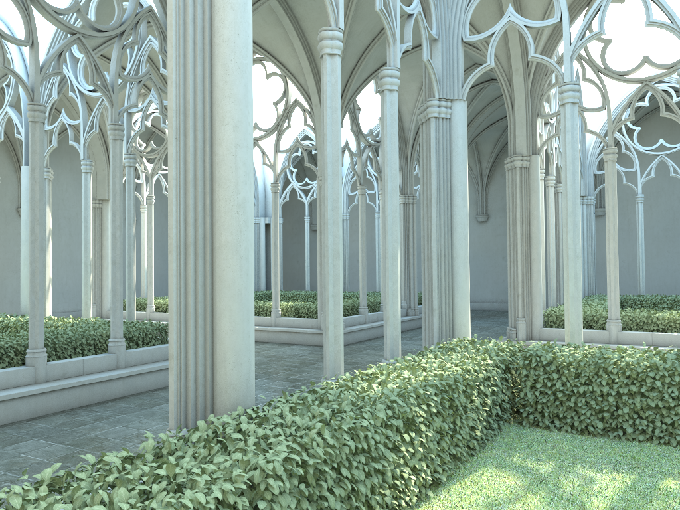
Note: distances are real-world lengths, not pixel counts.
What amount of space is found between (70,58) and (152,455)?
11193 millimetres

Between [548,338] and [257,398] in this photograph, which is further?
[548,338]

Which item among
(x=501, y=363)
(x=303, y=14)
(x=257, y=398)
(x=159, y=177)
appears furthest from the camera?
(x=159, y=177)

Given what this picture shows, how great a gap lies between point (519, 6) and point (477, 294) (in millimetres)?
15726

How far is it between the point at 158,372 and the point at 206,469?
6867 millimetres

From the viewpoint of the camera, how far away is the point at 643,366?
19.0 feet

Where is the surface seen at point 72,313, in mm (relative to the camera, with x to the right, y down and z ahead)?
(-10113, 2193, 22225)

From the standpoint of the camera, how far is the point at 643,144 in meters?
22.2

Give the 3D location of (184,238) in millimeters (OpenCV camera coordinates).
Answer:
(-1007, -106, 3823)

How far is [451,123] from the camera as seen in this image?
311 inches

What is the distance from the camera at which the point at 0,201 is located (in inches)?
789

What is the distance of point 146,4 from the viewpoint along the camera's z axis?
10.9 meters

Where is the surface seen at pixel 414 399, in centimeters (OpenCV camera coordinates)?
(55, 107, 436)

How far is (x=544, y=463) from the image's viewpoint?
5.24 m

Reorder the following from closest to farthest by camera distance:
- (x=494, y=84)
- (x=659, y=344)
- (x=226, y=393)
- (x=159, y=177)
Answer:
(x=226, y=393), (x=659, y=344), (x=494, y=84), (x=159, y=177)

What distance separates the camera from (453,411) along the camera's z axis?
17.1 ft

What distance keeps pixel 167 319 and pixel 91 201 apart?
591cm

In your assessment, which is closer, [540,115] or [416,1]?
[416,1]

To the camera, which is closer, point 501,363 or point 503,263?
point 501,363

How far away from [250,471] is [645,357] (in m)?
4.90

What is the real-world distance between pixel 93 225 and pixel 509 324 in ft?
42.7

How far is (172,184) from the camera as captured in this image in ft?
12.4

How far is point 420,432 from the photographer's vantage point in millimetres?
4371
